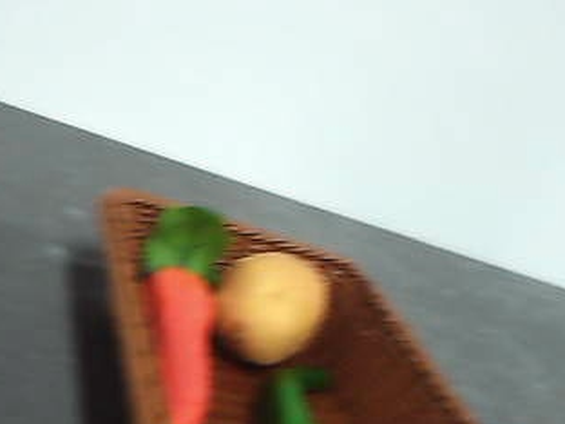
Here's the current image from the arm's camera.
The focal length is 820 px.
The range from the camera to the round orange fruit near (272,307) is 18.0 in.
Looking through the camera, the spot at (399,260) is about 33.4 in away.
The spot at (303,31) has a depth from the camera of 31.1 in.
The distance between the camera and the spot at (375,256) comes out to 32.4 in.
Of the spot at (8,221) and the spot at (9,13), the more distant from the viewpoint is the spot at (9,13).
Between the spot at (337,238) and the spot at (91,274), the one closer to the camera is the spot at (91,274).
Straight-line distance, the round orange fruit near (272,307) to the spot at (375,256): 14.9 in.
